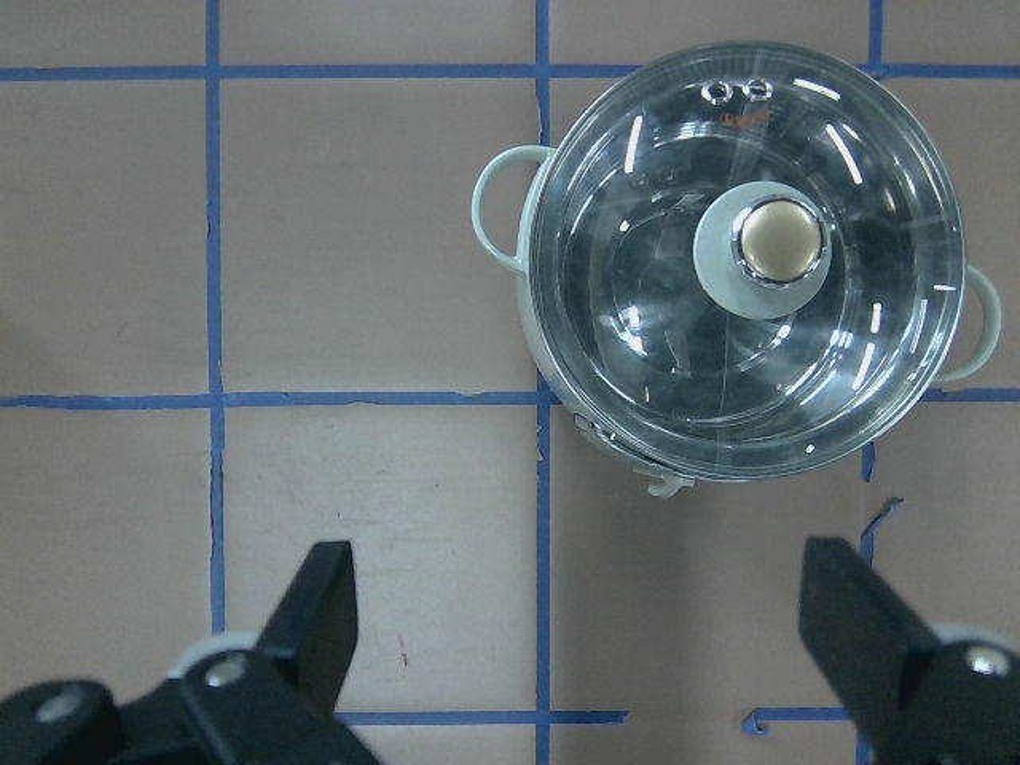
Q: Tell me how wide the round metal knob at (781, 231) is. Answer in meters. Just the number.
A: 0.038
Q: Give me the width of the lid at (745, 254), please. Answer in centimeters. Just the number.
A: 23.5
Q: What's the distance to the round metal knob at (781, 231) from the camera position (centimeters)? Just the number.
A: 34.5
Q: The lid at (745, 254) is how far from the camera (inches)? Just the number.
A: 13.7
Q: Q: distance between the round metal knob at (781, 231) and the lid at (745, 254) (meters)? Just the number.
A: 0.019
